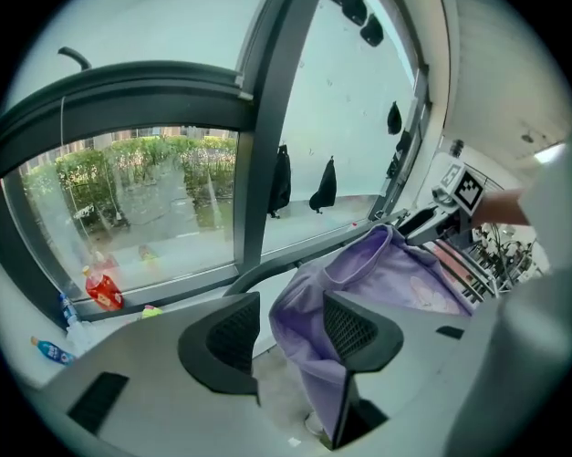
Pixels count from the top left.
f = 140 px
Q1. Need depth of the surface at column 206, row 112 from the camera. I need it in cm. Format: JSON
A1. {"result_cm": 22.2}

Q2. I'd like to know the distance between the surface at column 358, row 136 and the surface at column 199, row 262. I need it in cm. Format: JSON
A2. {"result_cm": 104.7}

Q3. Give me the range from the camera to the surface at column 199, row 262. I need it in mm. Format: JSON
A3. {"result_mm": 524}

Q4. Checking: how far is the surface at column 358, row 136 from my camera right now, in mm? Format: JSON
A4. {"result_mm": 652}

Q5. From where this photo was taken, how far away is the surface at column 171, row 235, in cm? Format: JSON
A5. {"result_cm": 39.6}

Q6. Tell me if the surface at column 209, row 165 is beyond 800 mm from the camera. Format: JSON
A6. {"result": false}

